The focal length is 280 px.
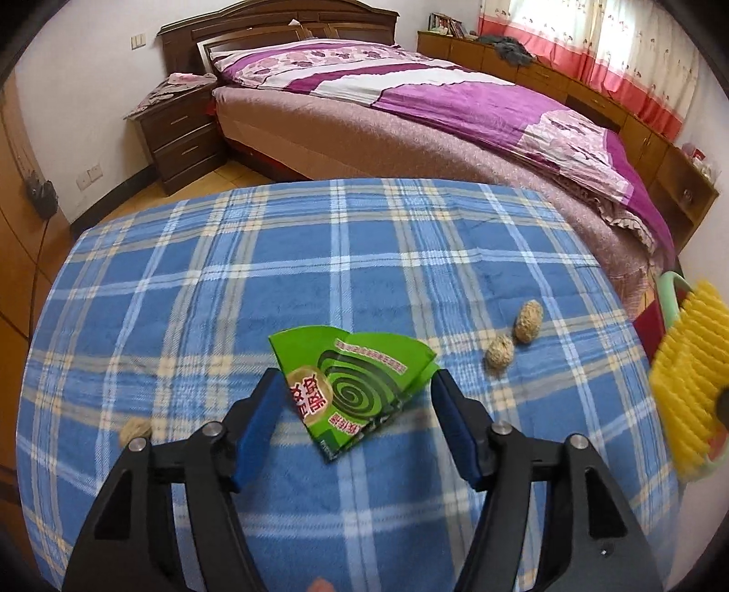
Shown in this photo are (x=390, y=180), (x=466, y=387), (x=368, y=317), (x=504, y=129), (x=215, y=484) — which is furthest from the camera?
(x=504, y=129)

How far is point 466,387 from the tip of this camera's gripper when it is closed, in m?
0.058

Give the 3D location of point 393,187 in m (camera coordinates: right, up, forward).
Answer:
(0.030, 0.103, 0.240)

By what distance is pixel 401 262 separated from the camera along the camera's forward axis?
186 mm

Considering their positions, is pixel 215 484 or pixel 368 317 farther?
pixel 368 317

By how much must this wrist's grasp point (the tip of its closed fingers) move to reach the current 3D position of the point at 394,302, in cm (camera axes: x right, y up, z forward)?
(2.0, 3.4, 3.6)

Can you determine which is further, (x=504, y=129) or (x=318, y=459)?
(x=504, y=129)

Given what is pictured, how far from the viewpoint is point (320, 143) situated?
0.793m

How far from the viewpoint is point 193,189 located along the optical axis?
3.959 ft

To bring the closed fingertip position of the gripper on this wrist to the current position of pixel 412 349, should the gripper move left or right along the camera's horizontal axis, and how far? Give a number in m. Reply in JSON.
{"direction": "right", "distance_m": 0.024}

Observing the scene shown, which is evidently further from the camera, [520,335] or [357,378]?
[520,335]

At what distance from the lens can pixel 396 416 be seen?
0.420 ft

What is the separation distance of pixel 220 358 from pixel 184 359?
2.4 cm

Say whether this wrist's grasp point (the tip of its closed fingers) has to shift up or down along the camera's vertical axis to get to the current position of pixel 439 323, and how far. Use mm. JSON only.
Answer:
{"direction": "up", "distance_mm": 22}

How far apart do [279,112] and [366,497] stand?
1088 mm

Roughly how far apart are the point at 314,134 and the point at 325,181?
0.704 m

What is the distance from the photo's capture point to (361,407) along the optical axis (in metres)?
0.119

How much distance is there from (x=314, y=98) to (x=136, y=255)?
86.8 centimetres

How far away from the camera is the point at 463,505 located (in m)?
0.101

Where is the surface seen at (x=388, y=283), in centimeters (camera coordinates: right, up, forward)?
(1.7, 1.1, 17.5)

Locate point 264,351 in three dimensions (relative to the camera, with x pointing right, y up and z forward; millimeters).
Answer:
(-52, -28, 144)

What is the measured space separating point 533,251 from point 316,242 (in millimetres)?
180

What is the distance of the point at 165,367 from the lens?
5.20 inches

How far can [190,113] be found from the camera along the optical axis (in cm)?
98.5

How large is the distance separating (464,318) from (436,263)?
0.046 m

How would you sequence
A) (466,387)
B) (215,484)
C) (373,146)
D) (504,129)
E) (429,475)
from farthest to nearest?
(373,146) > (504,129) > (466,387) > (429,475) > (215,484)

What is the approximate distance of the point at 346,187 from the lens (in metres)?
0.234
